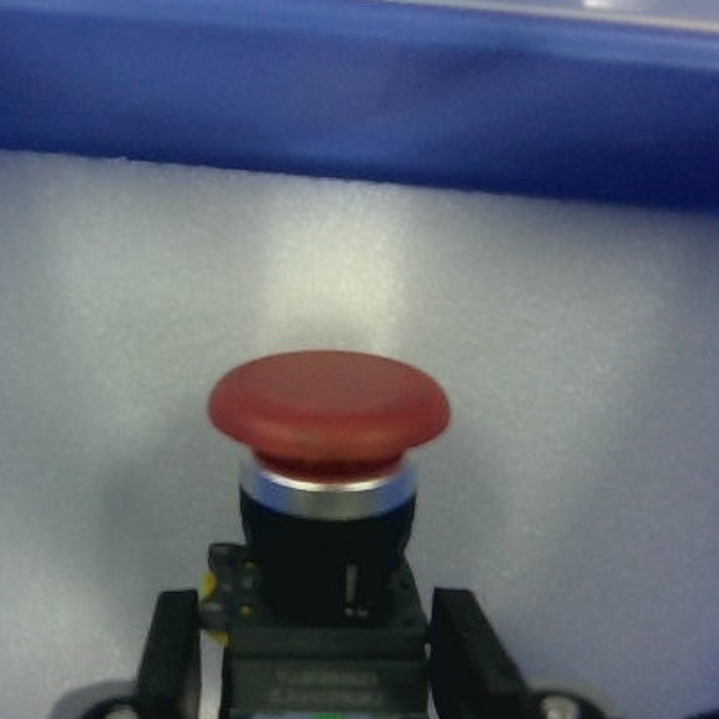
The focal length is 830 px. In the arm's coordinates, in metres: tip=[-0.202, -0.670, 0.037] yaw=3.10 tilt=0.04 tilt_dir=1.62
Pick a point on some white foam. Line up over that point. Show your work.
White foam: at (67, 302)
Where the gripper would land: (314, 639)
Offset right in the picture: about -0.045 m
Offset up in the picture: about 0.065 m
Picture right, in the arm's axes = (cos(yaw), sin(yaw)) = (cos(3.10), sin(3.10)) = (-0.999, 0.042)
Picture up, in the arm's axes = (-sin(yaw), cos(yaw)) = (-0.042, -0.999)
Move = offset right * picture right + offset up * picture up = -0.045 * (-0.999, 0.042) + 0.065 * (-0.042, -0.999) = (0.042, -0.067) m
Goal = tip + move = (-0.202, -0.670) + (0.042, -0.067) = (-0.160, -0.737) m
Distance to move = sqrt(0.042^2 + (-0.067)^2) = 0.079 m
Already lined up (within 0.02 m)? 0.079 >= 0.02, so no
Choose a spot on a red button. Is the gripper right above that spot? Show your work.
Red button: at (323, 415)
Where the gripper would land: (314, 639)
Offset right in the picture: about 0.000 m
Offset up in the picture: about 0.051 m
Picture right, in the arm's axes = (cos(yaw), sin(yaw)) = (cos(3.10), sin(3.10)) = (-0.999, 0.042)
Picture up, in the arm's axes = (-sin(yaw), cos(yaw)) = (-0.042, -0.999)
Move = offset right * picture right + offset up * picture up = 0.000 * (-0.999, 0.042) + 0.051 * (-0.042, -0.999) = (-0.002, -0.051) m
Goal = tip + move = (-0.202, -0.670) + (-0.002, -0.051) = (-0.204, -0.721) m
Distance to move = sqrt((-0.002)^2 + (-0.051)^2) = 0.051 m
Lined up (within 0.02 m)? 0.051 >= 0.02, so no
